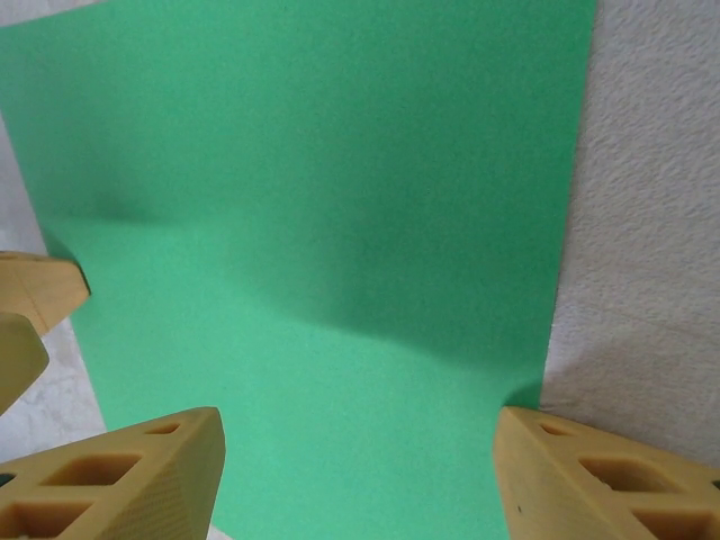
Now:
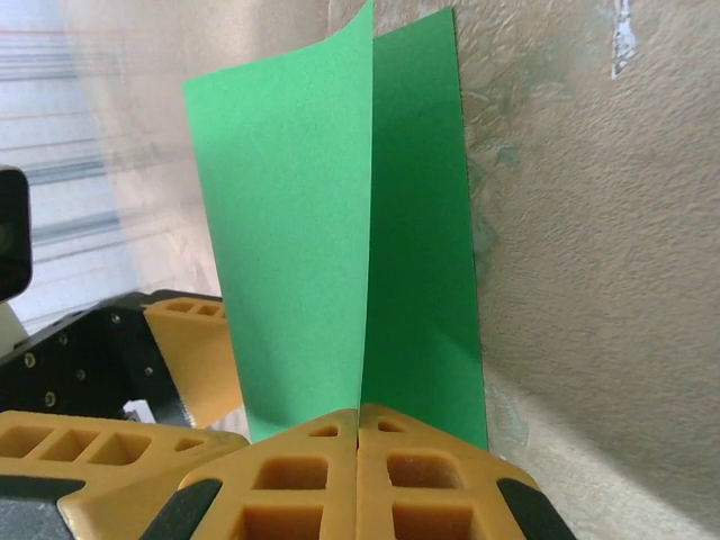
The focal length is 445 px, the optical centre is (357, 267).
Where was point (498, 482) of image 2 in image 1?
on the gripper
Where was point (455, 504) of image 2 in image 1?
on the gripper
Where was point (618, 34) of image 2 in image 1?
out of view
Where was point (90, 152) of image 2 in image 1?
out of view
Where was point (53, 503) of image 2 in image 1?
out of view
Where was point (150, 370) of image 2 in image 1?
out of view
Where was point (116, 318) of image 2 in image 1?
out of view
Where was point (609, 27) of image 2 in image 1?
out of view
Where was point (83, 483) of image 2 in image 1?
out of view
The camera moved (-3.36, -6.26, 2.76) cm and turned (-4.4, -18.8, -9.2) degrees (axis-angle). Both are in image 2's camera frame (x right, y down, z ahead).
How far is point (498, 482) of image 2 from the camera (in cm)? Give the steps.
Match in image 1: it moves with the camera, so can't triangulate
Estimated depth ≈ 6.2 cm
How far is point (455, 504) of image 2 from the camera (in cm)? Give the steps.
Match in image 1: it moves with the camera, so can't triangulate
Estimated depth ≈ 5.9 cm
